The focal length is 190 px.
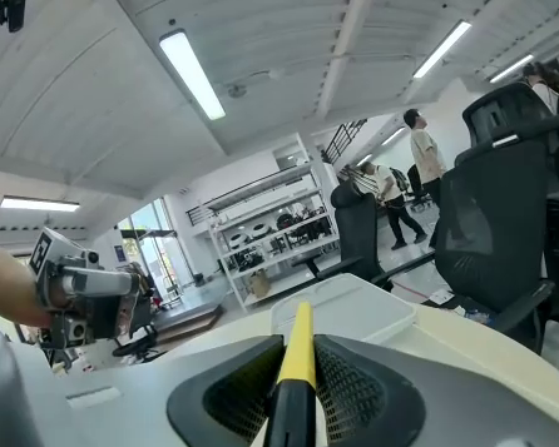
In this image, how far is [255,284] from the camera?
9.322ft

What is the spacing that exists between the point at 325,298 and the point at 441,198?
71.8cm

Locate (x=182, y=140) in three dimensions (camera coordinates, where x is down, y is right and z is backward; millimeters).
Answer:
(-1316, -1532, -2758)

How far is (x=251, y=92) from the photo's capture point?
2.349 m

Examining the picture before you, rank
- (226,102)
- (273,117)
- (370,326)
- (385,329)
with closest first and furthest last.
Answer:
(385,329), (370,326), (226,102), (273,117)

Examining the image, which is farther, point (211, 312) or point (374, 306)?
point (211, 312)

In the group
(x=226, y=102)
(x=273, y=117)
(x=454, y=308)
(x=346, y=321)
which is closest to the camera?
(x=346, y=321)

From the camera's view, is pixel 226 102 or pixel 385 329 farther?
pixel 226 102

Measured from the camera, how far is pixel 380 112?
3386 millimetres

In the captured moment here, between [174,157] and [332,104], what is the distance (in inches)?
117.63

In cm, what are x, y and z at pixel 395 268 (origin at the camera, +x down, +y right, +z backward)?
(18.6, 49.4, -70.0)

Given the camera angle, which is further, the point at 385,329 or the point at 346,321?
the point at 346,321

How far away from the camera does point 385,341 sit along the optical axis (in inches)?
6.71

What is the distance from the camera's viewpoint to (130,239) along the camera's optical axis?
479.4cm

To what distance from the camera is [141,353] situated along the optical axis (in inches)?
73.67

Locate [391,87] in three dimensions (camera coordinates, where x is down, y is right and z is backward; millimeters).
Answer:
(-2746, 2098, -2932)

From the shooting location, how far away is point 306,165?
306.8 cm

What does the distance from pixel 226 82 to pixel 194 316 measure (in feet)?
12.378

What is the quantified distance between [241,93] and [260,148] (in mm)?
1734

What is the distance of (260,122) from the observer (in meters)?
3.145

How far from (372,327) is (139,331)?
10.189ft

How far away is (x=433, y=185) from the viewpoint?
166.5cm

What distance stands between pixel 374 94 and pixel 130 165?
14.773 ft
